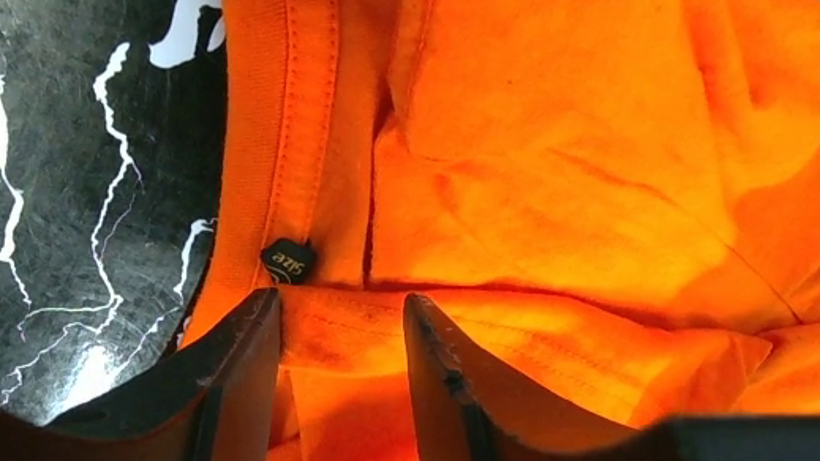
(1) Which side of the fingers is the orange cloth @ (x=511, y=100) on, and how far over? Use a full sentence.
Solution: The lateral shift required before the jaws line up with the orange cloth is 33 millimetres to the right.
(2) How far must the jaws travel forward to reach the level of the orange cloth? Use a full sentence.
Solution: Only counting the approach direction, the orange cloth is forward of the fingertip plane by 13 millimetres.
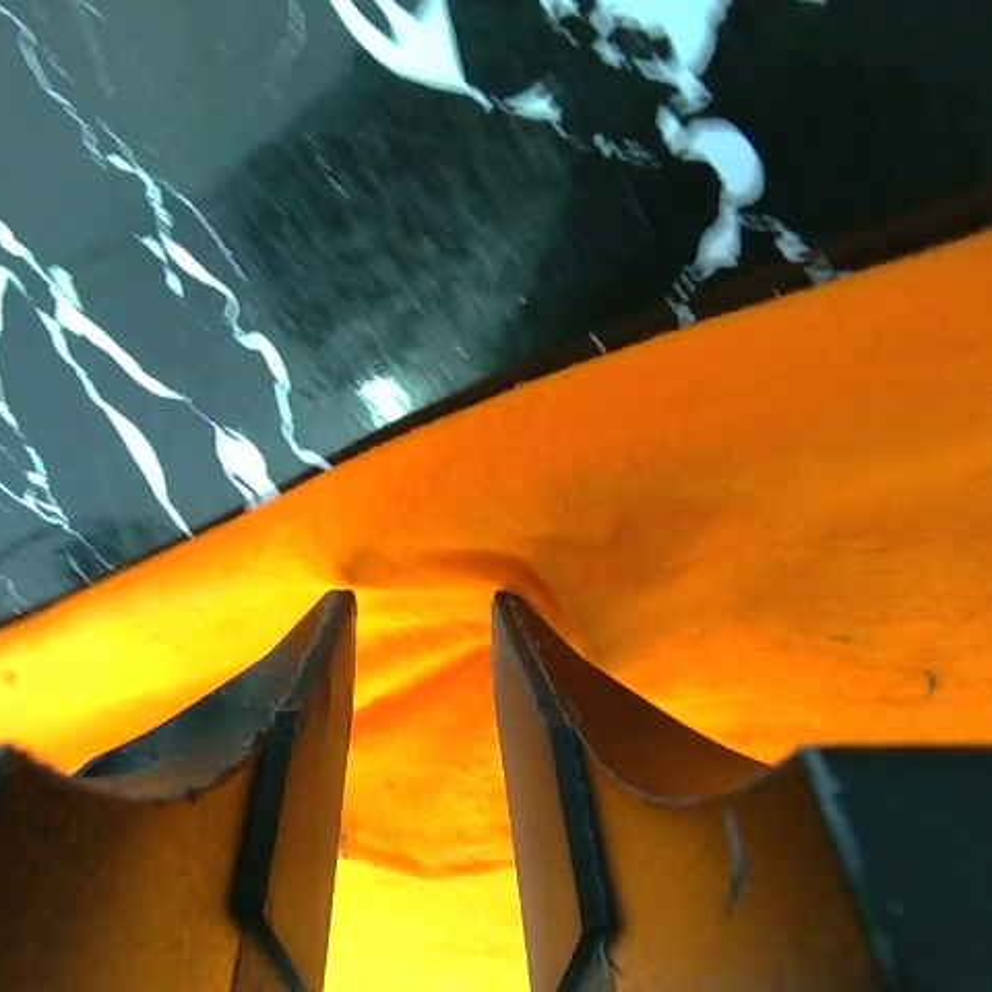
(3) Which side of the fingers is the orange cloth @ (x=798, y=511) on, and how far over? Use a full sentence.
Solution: The lateral shift required before the jaws line up with the orange cloth @ (x=798, y=511) is 56 millimetres to the right.
